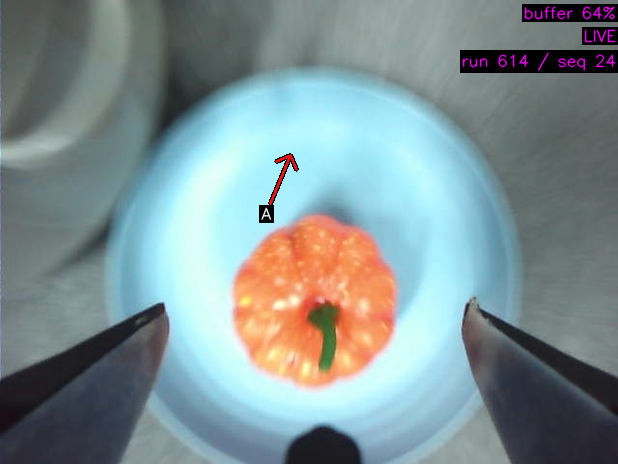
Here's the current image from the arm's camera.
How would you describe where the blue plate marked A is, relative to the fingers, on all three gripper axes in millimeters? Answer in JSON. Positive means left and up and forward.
{"left_mm": 14, "up_mm": 24, "forward_mm": 122}

